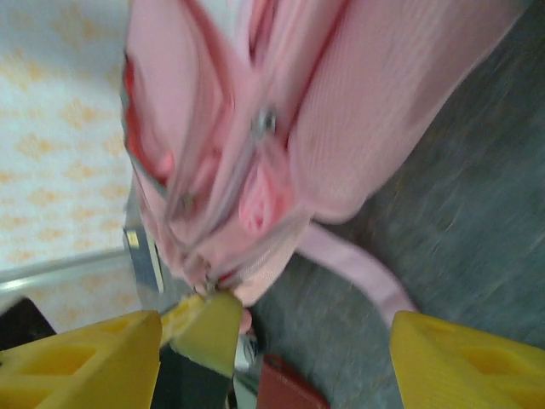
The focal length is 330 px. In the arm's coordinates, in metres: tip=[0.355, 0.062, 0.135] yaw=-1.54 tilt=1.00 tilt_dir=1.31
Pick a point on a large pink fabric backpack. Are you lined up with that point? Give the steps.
Large pink fabric backpack: pixel (264, 132)
Spot straight below the gripper: (478, 247)
Offset right in the picture ~ -0.055 m
Offset up in the picture ~ 0.053 m
Picture right, in the arm's axes = (cos(yaw), sin(yaw)) = (cos(-1.54), sin(-1.54)) = (0.031, -1.000)
Picture up, in the arm's axes = (-sin(yaw), cos(yaw)) = (1.000, 0.031)
Move = offset right * picture right + offset up * picture up = -0.055 * (0.031, -1.000) + 0.053 * (1.000, 0.031) = (0.051, 0.057) m
New position = tip + move = (0.355, 0.062) + (0.051, 0.057) = (0.406, 0.119) m
Distance to move = sqrt(0.051**2 + 0.057**2) = 0.076 m
Lined up (within 0.02 m)? 0.076 >= 0.02, so no
